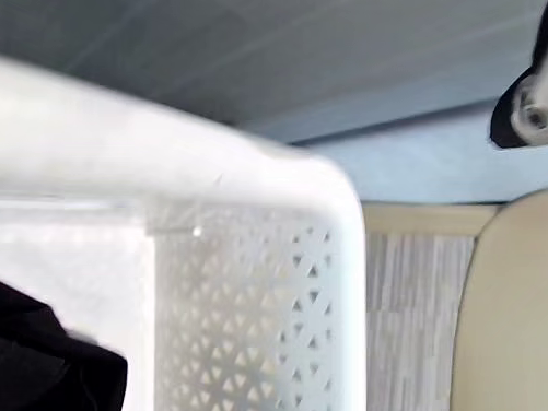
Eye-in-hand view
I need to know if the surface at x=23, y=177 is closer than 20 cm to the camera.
yes

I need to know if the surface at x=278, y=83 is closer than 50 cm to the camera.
yes

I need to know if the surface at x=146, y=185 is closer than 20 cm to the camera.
yes

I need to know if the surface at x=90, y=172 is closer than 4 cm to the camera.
no

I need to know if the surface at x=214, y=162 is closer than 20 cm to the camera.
yes

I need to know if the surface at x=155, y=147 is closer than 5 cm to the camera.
no

